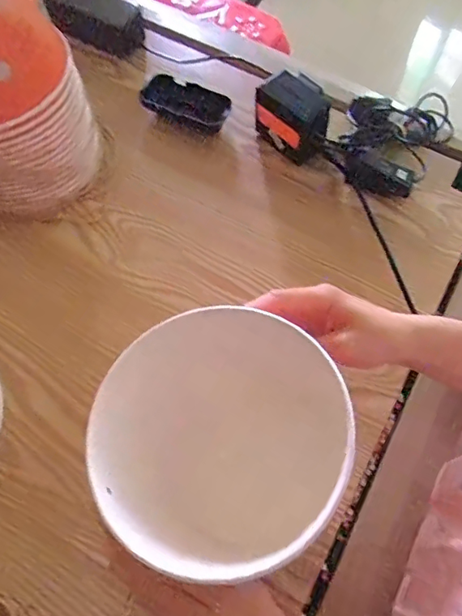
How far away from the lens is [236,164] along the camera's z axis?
22.93 inches

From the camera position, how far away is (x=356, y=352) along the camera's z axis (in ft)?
1.218

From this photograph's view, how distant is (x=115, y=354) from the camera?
1.581 feet

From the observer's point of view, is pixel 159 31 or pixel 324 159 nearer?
pixel 324 159

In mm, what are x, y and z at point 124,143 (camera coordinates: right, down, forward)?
(-125, -202, 600)

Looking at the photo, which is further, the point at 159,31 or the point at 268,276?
the point at 159,31

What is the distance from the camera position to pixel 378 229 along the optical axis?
0.529 meters

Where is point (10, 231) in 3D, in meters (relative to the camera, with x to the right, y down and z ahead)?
(-0.231, -0.085, 0.543)

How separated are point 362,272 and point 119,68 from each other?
409 mm

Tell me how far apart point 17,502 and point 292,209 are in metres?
0.383

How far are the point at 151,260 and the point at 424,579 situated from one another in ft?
1.220

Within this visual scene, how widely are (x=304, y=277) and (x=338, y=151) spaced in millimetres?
146

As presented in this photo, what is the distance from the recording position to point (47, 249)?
534 millimetres

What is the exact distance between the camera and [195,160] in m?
0.594

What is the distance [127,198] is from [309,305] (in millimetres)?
285

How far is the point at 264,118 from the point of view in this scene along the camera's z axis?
563 mm

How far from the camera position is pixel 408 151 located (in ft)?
1.805

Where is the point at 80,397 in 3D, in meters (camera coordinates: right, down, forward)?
(-0.134, 0.078, 0.468)

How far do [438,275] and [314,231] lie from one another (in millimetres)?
140

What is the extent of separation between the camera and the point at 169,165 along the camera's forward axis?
59.1cm
